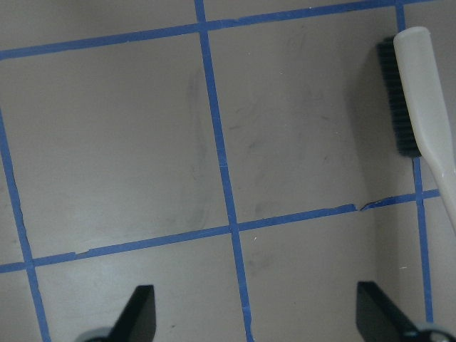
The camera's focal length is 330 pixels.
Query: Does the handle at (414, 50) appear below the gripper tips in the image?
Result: no
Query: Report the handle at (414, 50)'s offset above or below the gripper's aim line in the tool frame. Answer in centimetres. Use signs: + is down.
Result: -16.5
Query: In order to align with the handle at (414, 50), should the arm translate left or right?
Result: right
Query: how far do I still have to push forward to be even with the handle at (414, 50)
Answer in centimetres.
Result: 20.4
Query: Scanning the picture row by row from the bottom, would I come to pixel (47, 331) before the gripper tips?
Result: yes
